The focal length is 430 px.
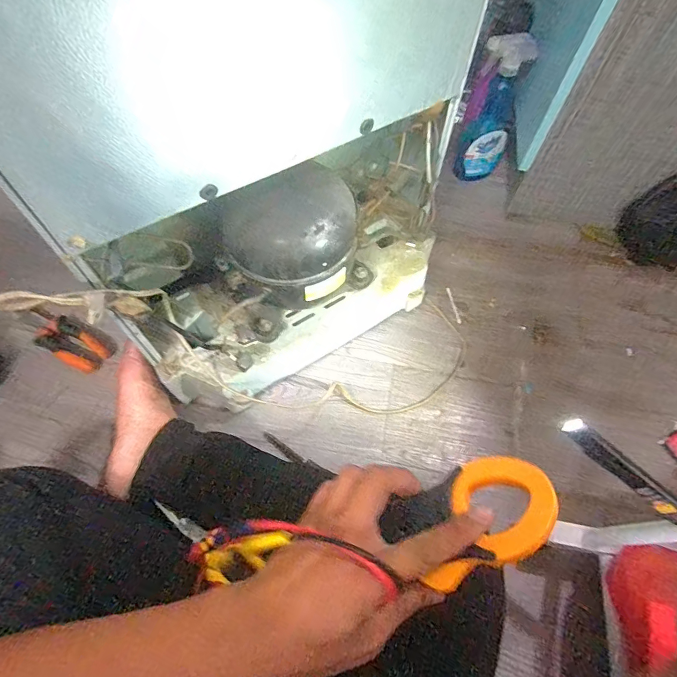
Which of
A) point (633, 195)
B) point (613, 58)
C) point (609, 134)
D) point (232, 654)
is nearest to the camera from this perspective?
point (232, 654)

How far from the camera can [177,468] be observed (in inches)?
21.40

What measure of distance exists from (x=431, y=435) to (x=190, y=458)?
334 millimetres

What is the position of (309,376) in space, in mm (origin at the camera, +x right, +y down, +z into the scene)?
(-45, 58, 658)

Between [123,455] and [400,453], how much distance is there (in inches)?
14.42

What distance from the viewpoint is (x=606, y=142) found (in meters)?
0.691

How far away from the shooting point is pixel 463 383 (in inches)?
26.05

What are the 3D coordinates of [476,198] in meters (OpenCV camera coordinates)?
(0.273, -0.276, 0.836)

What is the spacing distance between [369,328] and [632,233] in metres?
0.529

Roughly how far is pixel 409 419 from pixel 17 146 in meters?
0.533

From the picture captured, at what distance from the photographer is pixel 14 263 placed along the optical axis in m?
0.721

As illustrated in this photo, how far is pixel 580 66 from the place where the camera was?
587 millimetres

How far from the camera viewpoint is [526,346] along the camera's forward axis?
693 millimetres

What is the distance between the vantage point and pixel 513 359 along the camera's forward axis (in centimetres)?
68.2

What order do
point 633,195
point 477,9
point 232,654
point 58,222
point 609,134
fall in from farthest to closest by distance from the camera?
1. point 633,195
2. point 609,134
3. point 477,9
4. point 58,222
5. point 232,654

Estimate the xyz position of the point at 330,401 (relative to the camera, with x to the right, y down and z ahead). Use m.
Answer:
(-0.011, 0.094, 0.635)

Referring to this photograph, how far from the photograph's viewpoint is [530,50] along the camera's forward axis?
2.258 ft

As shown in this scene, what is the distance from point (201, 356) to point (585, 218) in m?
0.736

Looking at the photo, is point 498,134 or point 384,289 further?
point 498,134

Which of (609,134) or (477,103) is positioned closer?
(609,134)

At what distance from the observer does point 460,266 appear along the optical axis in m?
0.764

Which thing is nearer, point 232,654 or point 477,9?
point 232,654

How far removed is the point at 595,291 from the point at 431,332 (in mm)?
318
